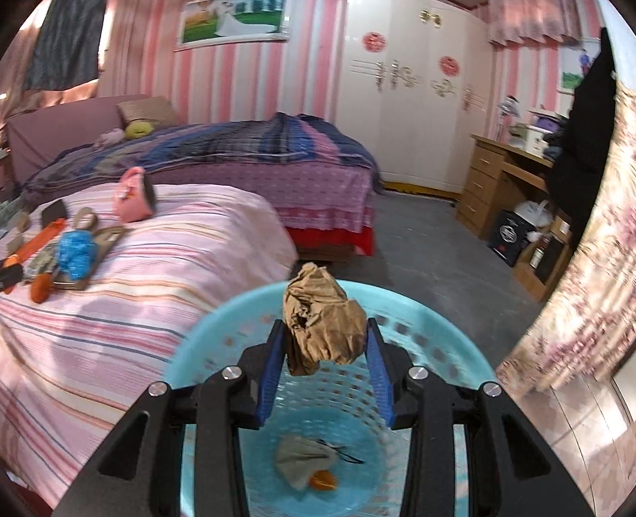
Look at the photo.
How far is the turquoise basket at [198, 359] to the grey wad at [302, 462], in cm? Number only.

22.1

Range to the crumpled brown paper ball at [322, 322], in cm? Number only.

10.3

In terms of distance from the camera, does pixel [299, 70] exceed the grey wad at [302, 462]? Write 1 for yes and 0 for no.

1

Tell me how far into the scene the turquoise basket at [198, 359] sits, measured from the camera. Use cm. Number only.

16.6

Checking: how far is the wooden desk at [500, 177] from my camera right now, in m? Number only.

1.359

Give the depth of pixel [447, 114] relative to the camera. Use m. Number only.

1.928

